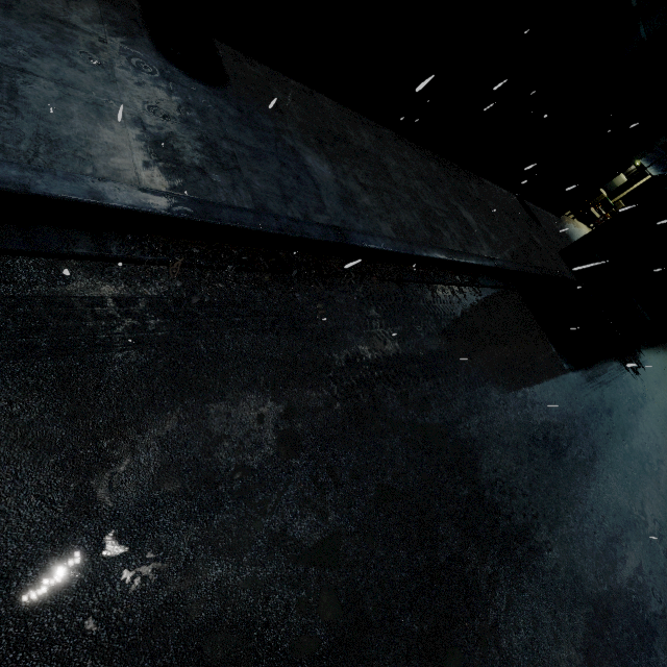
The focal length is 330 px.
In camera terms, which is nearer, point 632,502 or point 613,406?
point 632,502

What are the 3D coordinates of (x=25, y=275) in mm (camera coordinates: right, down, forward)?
(-2365, -444, 2561)

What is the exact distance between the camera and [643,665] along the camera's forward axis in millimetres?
4273

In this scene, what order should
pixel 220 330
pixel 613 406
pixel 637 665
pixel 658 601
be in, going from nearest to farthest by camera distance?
pixel 220 330 < pixel 637 665 < pixel 658 601 < pixel 613 406

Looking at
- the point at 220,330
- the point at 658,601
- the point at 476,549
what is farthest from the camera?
the point at 658,601

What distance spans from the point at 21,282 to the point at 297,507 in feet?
9.15

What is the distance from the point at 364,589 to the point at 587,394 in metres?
7.74

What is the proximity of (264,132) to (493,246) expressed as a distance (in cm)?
641

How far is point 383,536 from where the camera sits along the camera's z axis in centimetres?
314

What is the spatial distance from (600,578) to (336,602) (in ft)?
14.6

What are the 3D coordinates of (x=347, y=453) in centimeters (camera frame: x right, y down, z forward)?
(14, 122, 338)

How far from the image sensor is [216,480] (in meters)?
2.59

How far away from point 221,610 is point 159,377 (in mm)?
1707

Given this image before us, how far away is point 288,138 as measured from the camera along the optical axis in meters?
5.42

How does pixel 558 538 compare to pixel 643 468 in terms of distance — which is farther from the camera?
pixel 643 468

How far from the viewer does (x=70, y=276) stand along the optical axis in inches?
108

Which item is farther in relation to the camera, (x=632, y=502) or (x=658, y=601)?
(x=632, y=502)

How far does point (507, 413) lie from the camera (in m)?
5.48

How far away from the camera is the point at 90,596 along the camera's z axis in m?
1.93

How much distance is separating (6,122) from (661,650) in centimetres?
974

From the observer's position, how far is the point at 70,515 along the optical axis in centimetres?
205

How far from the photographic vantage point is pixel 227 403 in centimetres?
295

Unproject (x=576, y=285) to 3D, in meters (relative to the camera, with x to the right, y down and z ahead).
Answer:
(7.88, -1.57, 10.80)
